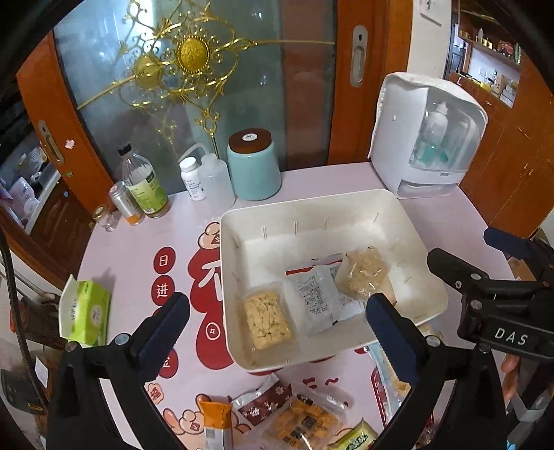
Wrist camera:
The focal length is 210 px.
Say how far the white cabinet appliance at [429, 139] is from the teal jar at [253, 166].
38.6 cm

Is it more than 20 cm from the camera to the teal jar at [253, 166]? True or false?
true

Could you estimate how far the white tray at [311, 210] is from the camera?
36.8 cm

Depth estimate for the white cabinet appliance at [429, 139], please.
33.3 cm

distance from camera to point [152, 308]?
33.3 cm

